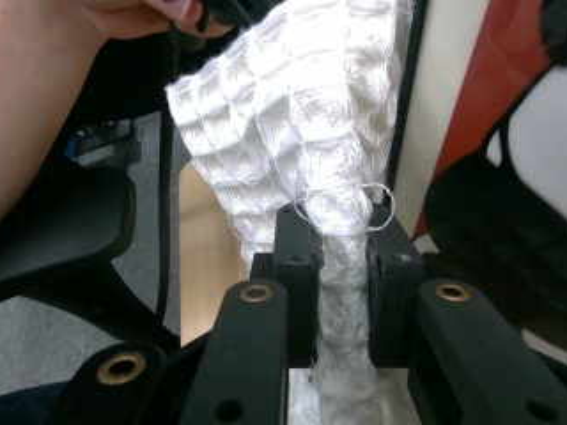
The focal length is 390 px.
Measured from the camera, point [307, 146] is 9.1 cm away.
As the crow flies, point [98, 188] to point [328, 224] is 26.9 cm.
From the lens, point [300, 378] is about 9.3 cm away.
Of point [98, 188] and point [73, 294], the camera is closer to point [98, 188].
